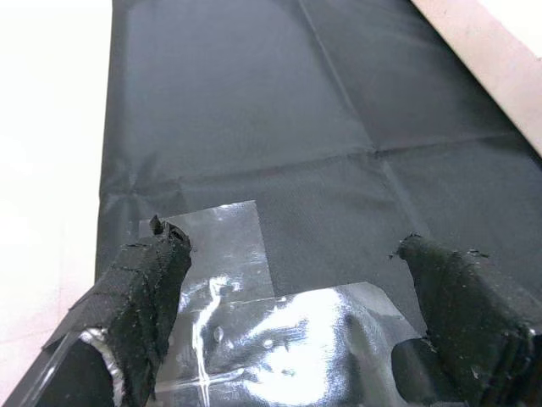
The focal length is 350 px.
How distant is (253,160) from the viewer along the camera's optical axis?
221 millimetres

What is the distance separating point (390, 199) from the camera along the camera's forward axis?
0.207 meters

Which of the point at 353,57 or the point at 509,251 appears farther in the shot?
the point at 353,57

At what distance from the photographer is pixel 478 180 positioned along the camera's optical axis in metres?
0.216

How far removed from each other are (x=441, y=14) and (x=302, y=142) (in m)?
0.171

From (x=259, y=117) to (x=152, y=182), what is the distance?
0.279 feet

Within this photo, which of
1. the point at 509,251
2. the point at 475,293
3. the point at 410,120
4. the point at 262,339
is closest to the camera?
the point at 475,293

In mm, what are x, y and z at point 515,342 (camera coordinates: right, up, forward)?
(42, -24, 61)

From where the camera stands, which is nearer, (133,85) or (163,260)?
(163,260)

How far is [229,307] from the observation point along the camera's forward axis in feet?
0.546

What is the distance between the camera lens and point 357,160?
0.729 ft

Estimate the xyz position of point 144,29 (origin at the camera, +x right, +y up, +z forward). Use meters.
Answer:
(-0.107, 0.144, 0.282)

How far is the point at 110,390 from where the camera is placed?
0.063 meters

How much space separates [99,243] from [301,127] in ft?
0.473

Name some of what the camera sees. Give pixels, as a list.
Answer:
- small clear plastic bag (279, 357)

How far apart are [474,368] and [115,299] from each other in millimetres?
72

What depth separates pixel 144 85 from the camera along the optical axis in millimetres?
256

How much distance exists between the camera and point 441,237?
194 mm
